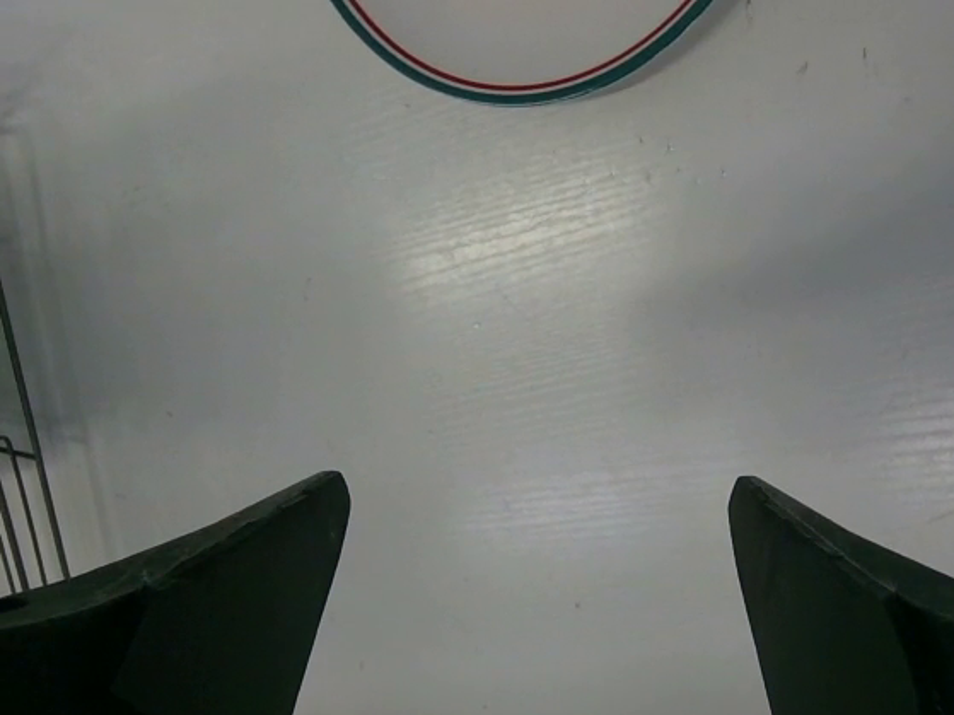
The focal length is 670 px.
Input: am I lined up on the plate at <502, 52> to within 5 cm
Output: yes
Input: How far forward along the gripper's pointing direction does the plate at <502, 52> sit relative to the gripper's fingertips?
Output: 18.7 cm
